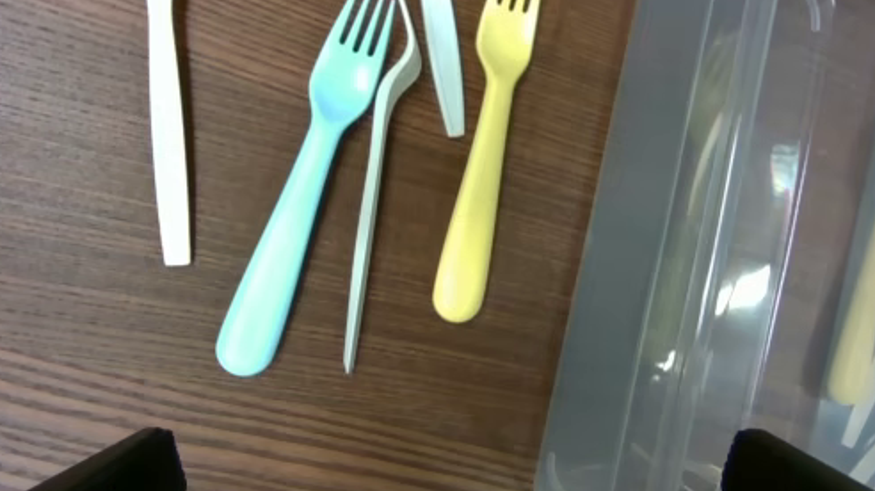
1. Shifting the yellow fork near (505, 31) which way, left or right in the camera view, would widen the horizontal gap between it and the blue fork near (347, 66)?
Right
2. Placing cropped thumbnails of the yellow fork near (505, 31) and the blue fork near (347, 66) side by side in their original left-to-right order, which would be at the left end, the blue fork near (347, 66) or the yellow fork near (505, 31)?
The blue fork
